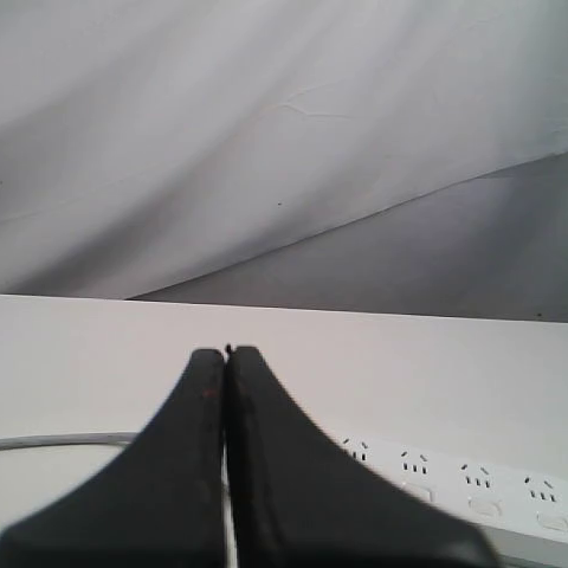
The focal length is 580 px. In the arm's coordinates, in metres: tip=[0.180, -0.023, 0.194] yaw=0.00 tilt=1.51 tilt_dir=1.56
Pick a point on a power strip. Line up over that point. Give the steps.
Power strip: at (482, 491)
Where the gripper would land: below the image
Error right in the image ≈ 0.197 m
Error up in the image ≈ 0.195 m
Image right, in the arm's axes = (cos(yaw), sin(yaw)) = (cos(0.00), sin(0.00)) = (1.000, 0.000)
Image up, in the arm's axes = (-sin(yaw), cos(yaw)) = (0.000, 1.000)
Move = error right × image right + error up × image up = 0.197 × (1.000, 0.000) + 0.195 × (0.000, 1.000) = (0.197, 0.195) m
New position = tip + move = (0.180, -0.023) + (0.197, 0.195) = (0.377, 0.172) m
Distance to move = √(0.197² + 0.195²) = 0.277 m
Lined up already (within 0.02 m)? 0.277 ≥ 0.02, so no
